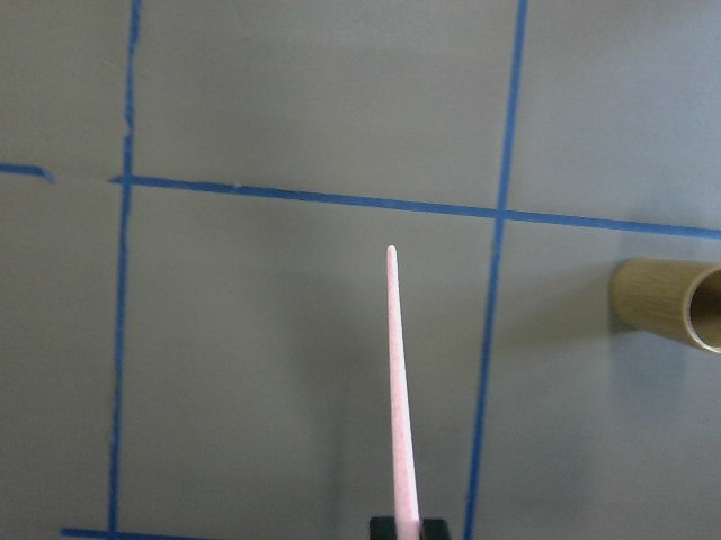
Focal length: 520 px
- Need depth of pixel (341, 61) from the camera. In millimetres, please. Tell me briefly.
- Maybe 547 mm.
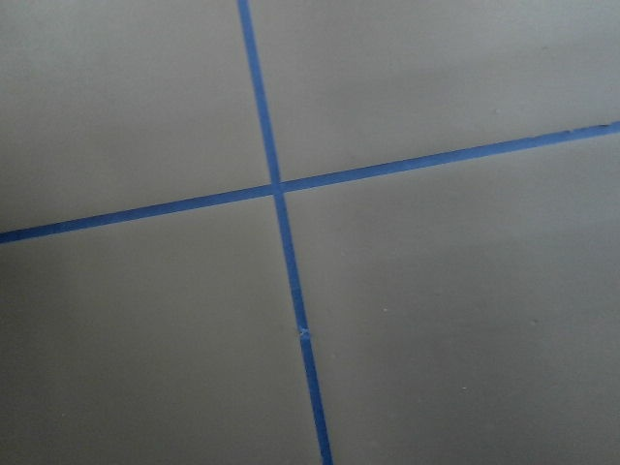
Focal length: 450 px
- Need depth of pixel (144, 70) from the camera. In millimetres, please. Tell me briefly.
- Maybe 418 mm.
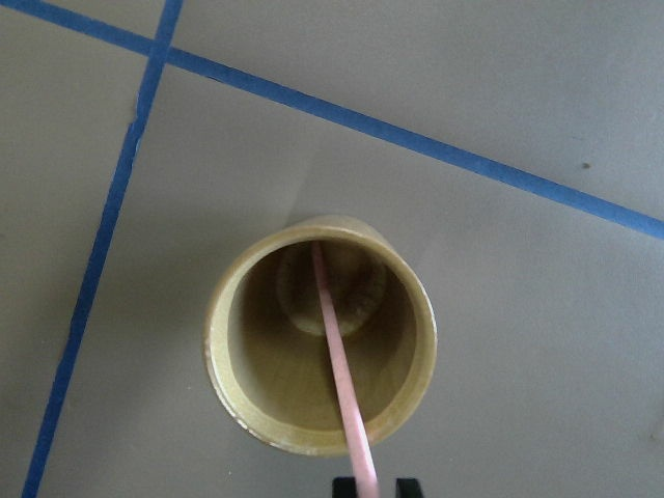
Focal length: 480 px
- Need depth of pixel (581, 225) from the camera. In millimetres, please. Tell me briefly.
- Maybe 287 mm.
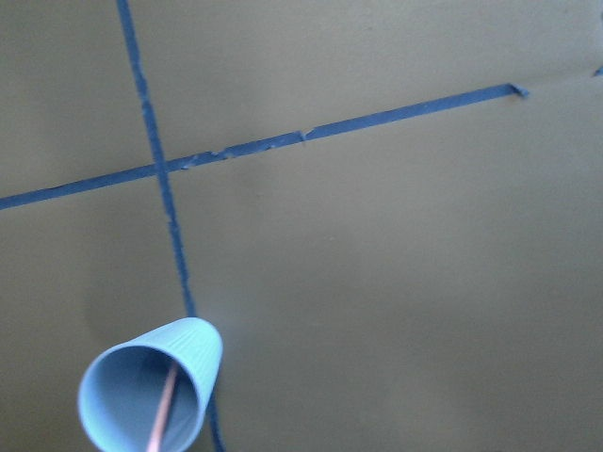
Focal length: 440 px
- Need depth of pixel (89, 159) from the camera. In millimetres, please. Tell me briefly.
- Maybe 387 mm.
